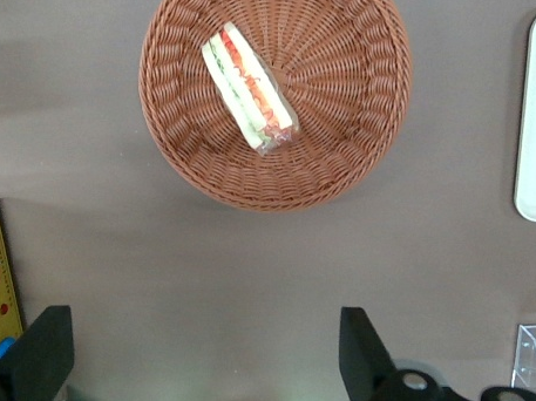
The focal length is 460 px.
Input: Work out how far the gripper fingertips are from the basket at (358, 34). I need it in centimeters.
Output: 42.8 cm
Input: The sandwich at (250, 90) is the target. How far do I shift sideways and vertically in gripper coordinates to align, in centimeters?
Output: Right 2.0 cm; up 7.9 cm
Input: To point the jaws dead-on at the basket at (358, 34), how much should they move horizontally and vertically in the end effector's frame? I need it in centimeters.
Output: Right 14.4 cm; up 14.3 cm
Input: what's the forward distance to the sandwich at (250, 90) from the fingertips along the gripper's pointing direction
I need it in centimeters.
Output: 30.2 cm
